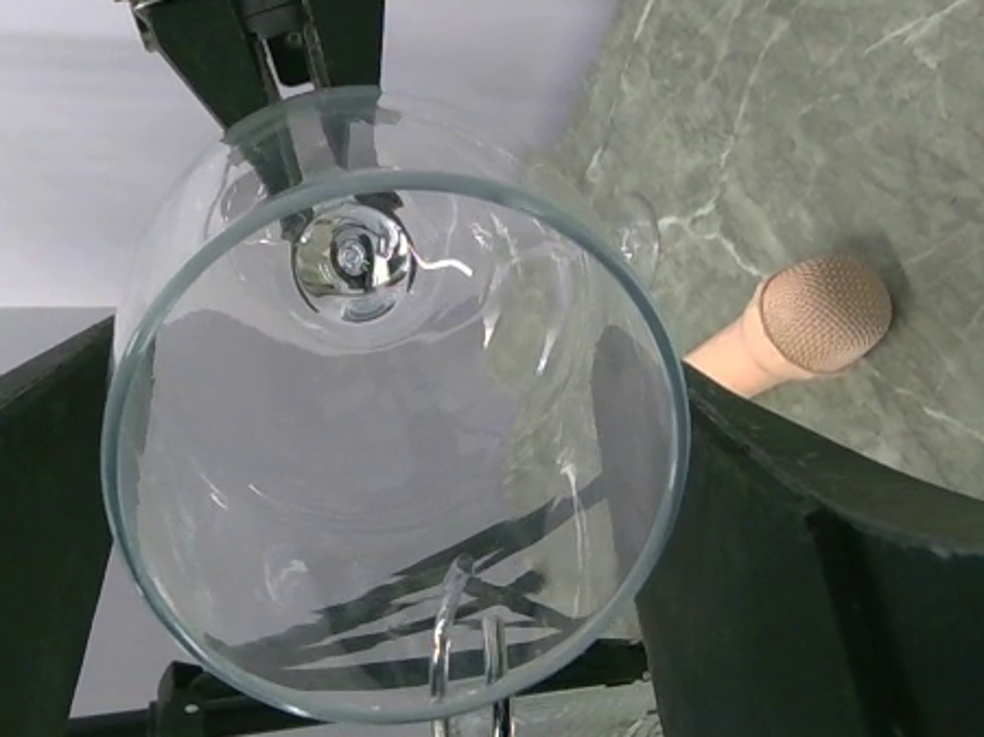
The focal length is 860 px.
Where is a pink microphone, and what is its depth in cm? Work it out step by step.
Location: (816, 318)
Edges: (758, 293), (838, 373)
Span in the image = √((838 − 758)² + (373 − 293)²) = 113 px
Physical span ≈ 4.5 cm
Depth = focal length × physical span / span in the image = 860 × 4.5 / 113 = 34.2 cm
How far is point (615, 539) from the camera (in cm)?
11.1
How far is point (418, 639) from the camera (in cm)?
11.4
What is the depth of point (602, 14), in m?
0.635
